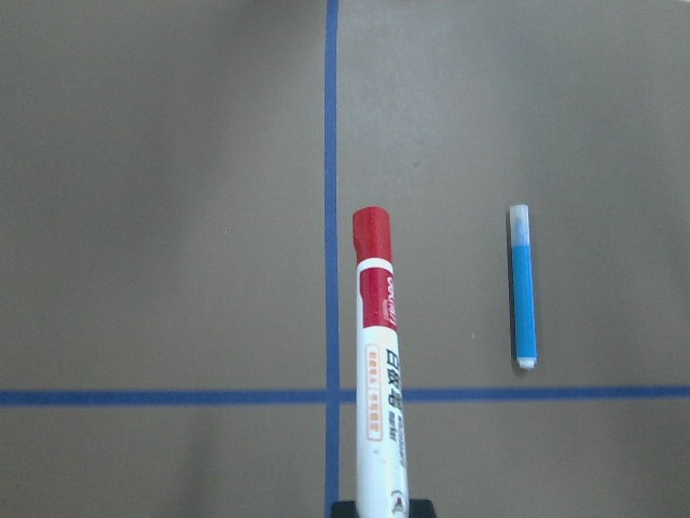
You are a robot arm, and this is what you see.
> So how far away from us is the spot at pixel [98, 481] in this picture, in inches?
10.4 in.
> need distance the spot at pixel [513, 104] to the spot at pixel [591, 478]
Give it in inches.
12.2 in.
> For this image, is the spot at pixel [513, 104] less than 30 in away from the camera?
Yes.
